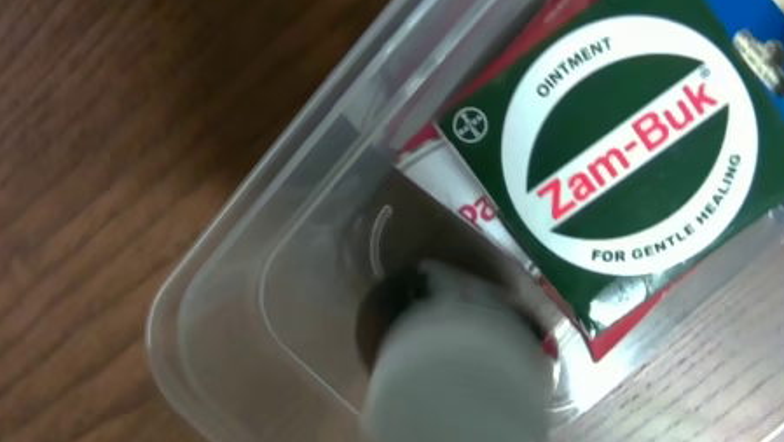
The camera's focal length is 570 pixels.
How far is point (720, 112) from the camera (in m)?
0.12
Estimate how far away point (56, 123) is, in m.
0.20
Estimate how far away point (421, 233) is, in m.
0.20
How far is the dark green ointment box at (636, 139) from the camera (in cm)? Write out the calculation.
Actual span ≈ 6.1 cm
Opposite edges: (512, 230), (742, 63)
Span in the image = √((742 - 512)² + (230 - 63)²) = 284 px
Depth = focal length × actual span / span in the image = 570 × 6.1 / 284 = 12.2 cm
